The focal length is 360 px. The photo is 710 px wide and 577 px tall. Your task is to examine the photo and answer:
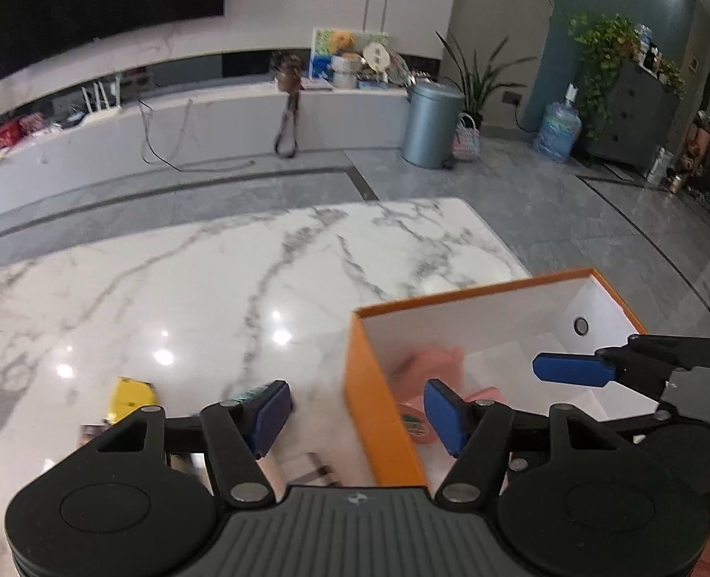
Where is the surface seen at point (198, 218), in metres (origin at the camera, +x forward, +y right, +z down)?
(1.182, -0.554, -0.251)

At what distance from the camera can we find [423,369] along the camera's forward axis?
305 mm

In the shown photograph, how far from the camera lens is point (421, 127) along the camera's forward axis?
151.8 cm

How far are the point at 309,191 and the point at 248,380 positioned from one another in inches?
44.57

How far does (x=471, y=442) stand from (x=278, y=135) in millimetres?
1659

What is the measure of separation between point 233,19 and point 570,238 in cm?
180.7

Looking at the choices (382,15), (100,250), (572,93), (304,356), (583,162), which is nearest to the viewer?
(304,356)

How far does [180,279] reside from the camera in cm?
41.8

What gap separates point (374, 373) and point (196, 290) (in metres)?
0.274

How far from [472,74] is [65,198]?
85.73 inches

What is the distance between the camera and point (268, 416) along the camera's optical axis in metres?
0.102

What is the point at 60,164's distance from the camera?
1.158 meters

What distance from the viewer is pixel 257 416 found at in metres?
0.095

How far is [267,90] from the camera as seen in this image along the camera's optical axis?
142.2 cm

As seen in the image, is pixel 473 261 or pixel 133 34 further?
pixel 133 34

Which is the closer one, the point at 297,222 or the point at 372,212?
the point at 297,222

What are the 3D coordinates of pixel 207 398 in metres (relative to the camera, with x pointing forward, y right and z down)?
(0.312, -0.141, 0.104)

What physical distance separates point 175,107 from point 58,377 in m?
1.354

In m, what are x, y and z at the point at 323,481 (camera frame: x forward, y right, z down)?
(0.254, -0.025, 0.151)

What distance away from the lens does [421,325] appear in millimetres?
296

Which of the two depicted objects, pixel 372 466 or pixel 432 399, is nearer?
pixel 432 399

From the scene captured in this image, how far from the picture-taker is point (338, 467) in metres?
0.282

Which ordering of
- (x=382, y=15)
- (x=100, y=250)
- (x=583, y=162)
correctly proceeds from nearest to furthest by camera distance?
(x=100, y=250) → (x=382, y=15) → (x=583, y=162)
